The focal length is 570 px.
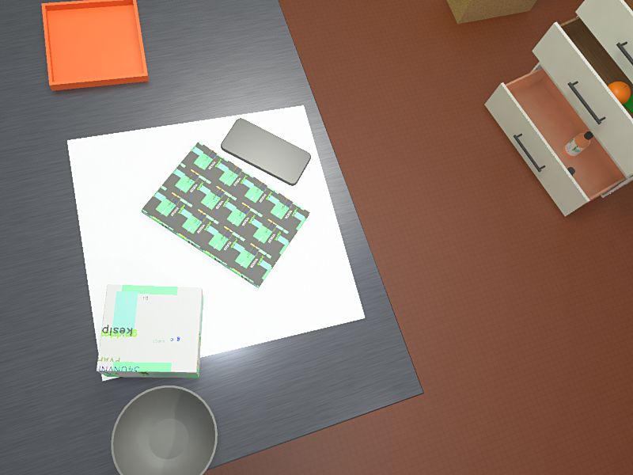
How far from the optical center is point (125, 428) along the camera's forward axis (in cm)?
83.9

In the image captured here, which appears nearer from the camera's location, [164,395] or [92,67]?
[164,395]

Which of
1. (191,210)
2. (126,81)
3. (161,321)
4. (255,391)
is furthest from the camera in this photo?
(126,81)

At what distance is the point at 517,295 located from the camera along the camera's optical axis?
204.7 centimetres

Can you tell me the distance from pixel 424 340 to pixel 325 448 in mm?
487

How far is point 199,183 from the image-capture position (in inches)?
39.63

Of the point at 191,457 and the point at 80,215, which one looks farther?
the point at 80,215

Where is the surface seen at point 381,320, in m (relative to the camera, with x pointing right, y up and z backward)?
(0.113, -0.143, -0.986)

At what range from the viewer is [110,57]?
1.07m

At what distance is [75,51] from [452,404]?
1510 mm

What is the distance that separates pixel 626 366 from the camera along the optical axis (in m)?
2.02

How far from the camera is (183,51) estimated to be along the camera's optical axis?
3.626 ft

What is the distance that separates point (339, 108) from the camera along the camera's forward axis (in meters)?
2.20

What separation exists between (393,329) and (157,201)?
0.46 meters

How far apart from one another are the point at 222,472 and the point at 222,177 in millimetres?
1071

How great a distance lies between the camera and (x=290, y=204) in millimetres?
1019

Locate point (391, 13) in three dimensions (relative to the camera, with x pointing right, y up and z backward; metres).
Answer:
(0.313, 0.940, -2.390)
